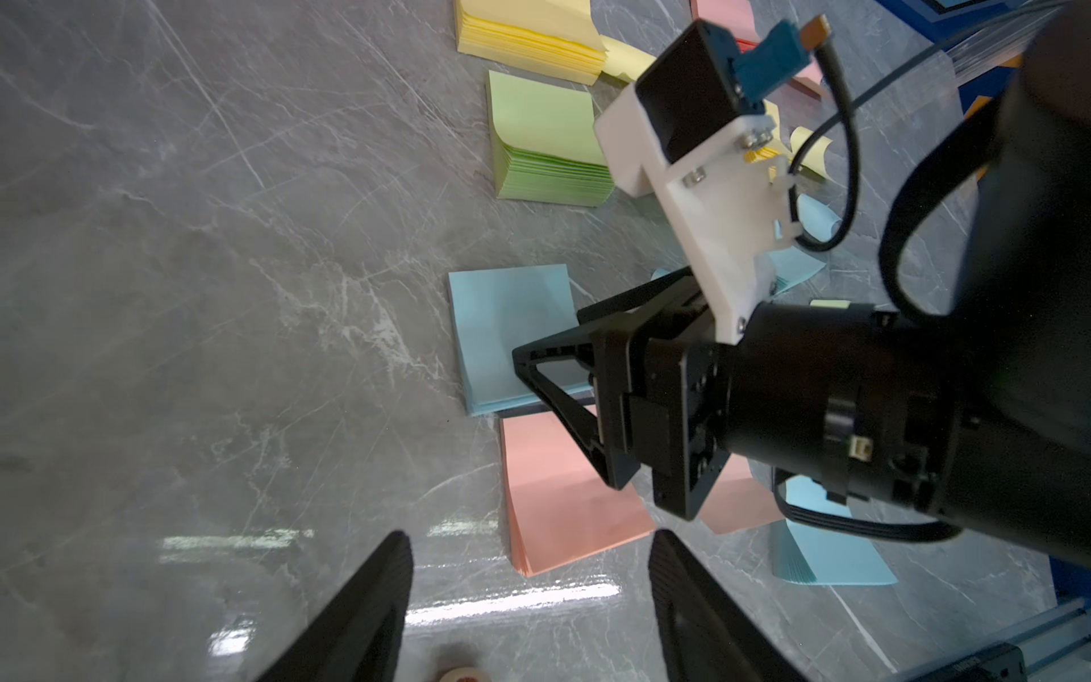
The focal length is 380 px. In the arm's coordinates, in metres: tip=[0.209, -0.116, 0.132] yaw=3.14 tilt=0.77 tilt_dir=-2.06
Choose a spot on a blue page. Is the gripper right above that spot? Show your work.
Blue page: pixel (507, 331)
Spot straight below the gripper: (440, 480)
Offset right in the picture ≈ 0.035 m
Offset up in the picture ≈ 0.077 m
Picture right, in the arm's axes = (cos(yaw), sin(yaw)) = (cos(3.14), sin(3.14)) = (-1.000, 0.002)
Picture up, in the arm's axes = (-sin(yaw), cos(yaw)) = (-0.002, -1.000)
Move = offset right × picture right + offset up × picture up = 0.035 × (-1.000, 0.002) + 0.077 × (-0.002, -1.000) = (-0.035, -0.077) m
New position = tip + move = (0.209, -0.116) + (-0.035, -0.077) = (0.174, -0.193) m
Distance to move = √((-0.035)² + (-0.077)²) = 0.085 m
Lined up (within 0.02 m)? 0.085 ≥ 0.02, so no
